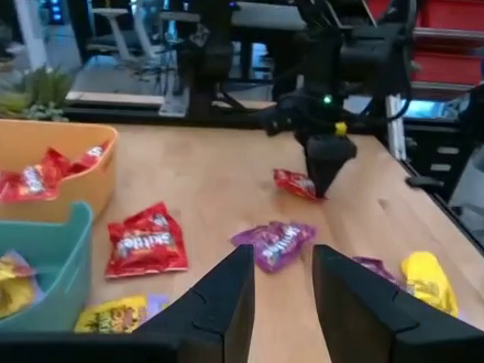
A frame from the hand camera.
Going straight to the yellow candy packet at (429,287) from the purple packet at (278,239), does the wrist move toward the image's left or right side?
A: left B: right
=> B
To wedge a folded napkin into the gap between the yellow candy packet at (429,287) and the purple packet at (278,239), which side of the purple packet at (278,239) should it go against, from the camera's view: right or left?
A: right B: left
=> A
